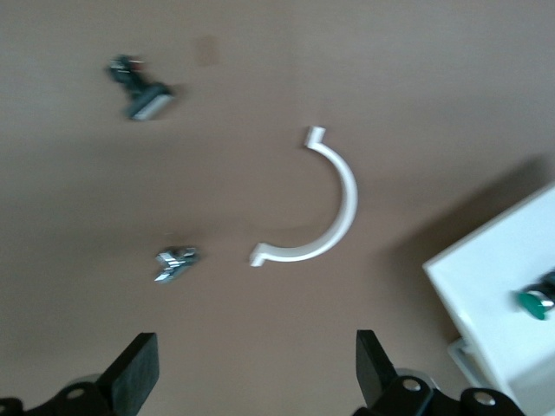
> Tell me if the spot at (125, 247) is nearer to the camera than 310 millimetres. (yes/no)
No.
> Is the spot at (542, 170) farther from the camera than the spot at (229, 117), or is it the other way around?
The spot at (542, 170).
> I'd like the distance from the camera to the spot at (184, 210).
425 millimetres.
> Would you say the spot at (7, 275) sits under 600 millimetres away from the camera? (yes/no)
Yes.
